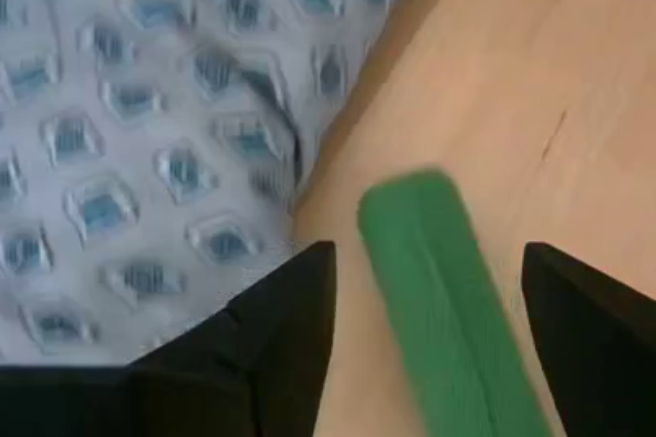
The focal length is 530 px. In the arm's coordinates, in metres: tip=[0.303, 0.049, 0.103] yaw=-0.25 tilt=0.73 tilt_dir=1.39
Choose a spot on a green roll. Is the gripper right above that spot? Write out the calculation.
Green roll: pixel (439, 307)
Where the gripper would land: (422, 304)
Error right in the picture ~ 0.005 m
Error up in the picture ~ -0.001 m
Picture right, in the arm's axes = (cos(yaw), sin(yaw)) = (cos(-0.25), sin(-0.25)) = (0.969, -0.247)
Picture up, in the arm's axes = (-sin(yaw), cos(yaw)) = (0.247, 0.969)
Move = error right * picture right + error up * picture up = 0.005 * (0.969, -0.247) + (-0.001) * (0.247, 0.969) = (0.005, -0.002) m
Goal = tip + move = (0.303, 0.049) + (0.005, -0.002) = (0.308, 0.047) m
Length of the move = sqrt(0.005**2 + (-0.002)**2) = 0.005 m
Lined up (within 0.02 m)? 0.005 < 0.02, so yes
